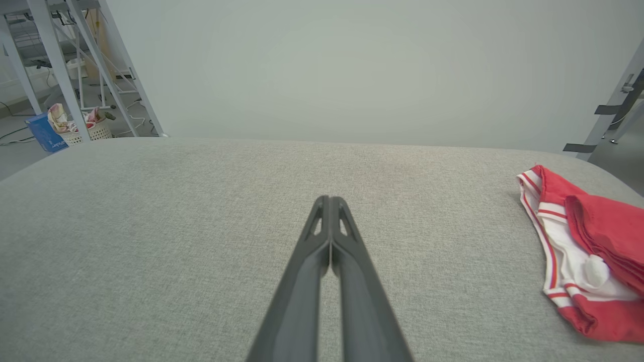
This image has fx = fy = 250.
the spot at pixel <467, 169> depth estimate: 36.0 cm.
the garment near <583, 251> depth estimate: 21.9 cm.
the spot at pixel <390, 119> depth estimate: 59.7 cm.
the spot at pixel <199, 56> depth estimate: 63.6 cm.
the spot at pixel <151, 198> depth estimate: 33.2 cm.
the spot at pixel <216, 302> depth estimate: 21.2 cm.
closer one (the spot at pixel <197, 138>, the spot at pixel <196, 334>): The spot at pixel <196, 334>.
